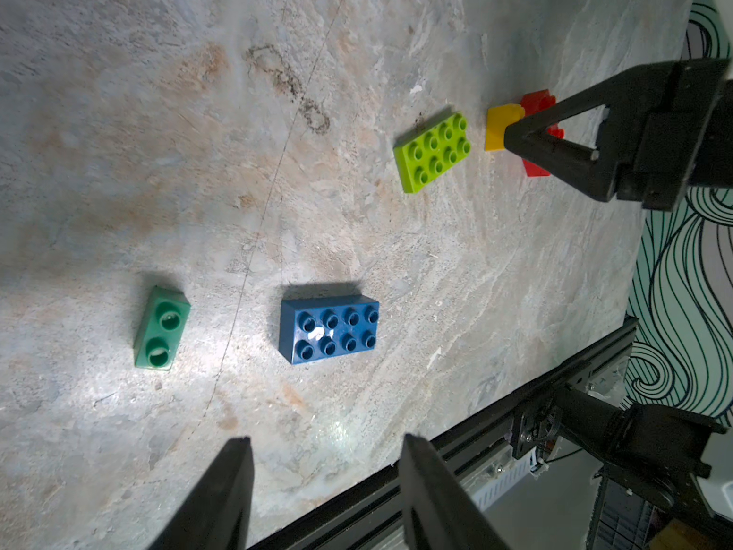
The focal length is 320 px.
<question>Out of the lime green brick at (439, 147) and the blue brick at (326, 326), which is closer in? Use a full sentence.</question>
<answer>The nearer to the camera, of the lime green brick at (439, 147) and the blue brick at (326, 326), is the blue brick.</answer>
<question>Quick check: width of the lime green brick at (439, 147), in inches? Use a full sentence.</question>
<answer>A gripper closing on the lime green brick at (439, 147) needs an opening of about 1.2 in.</answer>
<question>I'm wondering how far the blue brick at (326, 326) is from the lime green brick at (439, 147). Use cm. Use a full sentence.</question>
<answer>Taking depth into account, the lime green brick at (439, 147) and the blue brick at (326, 326) are 14.2 cm apart.</answer>
